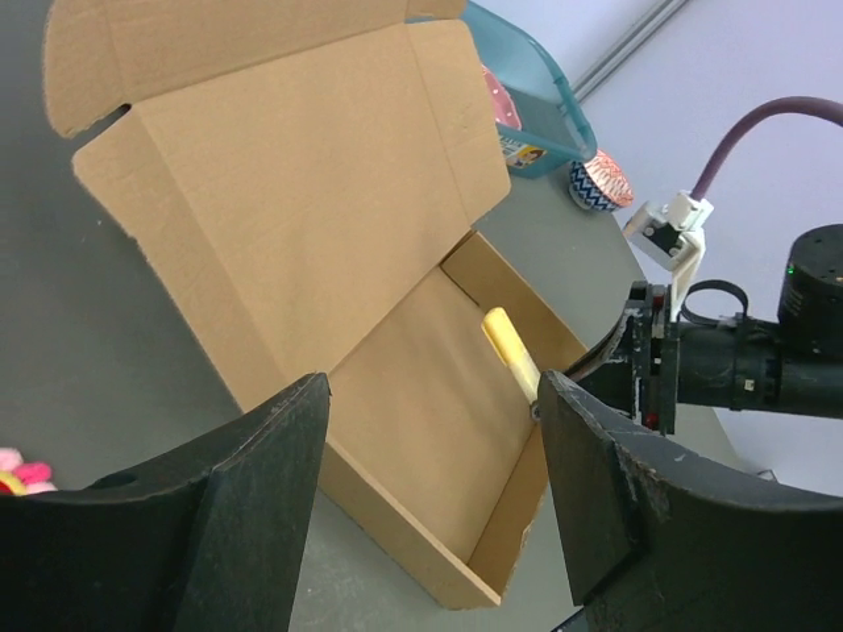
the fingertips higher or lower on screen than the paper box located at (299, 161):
lower
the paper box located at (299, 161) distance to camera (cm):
32
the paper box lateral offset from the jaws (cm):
8 left
